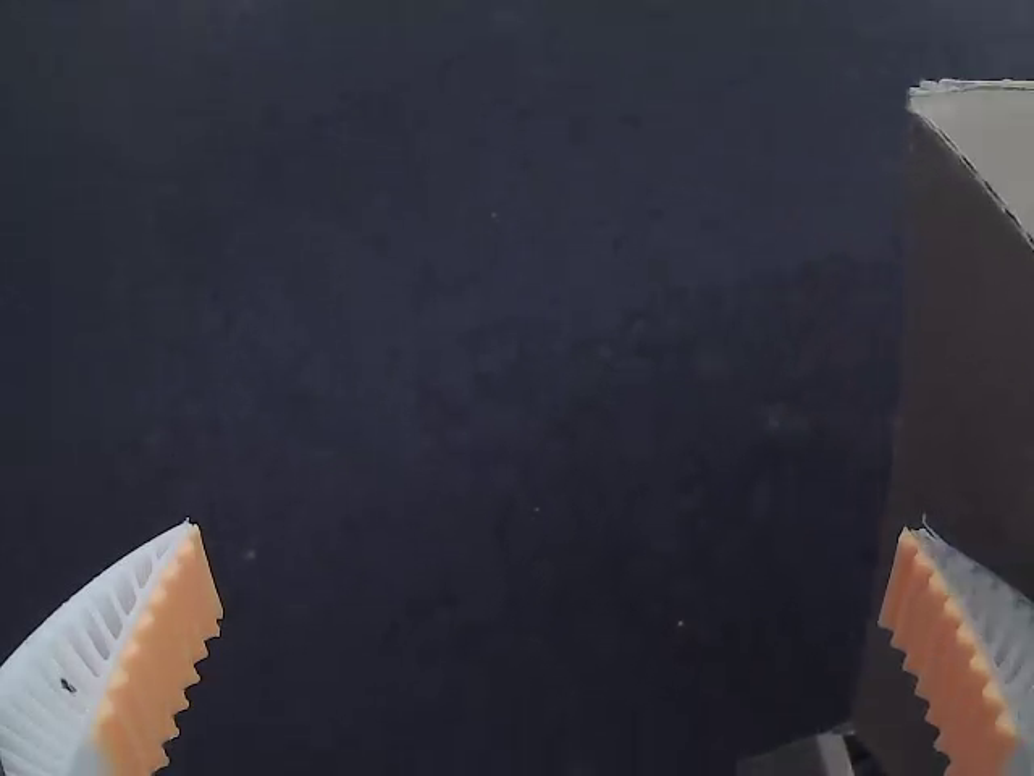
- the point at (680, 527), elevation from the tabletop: 0.0 centimetres
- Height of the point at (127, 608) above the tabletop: 15.4 centimetres
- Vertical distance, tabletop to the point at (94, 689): 16.7 centimetres
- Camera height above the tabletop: 26.6 centimetres
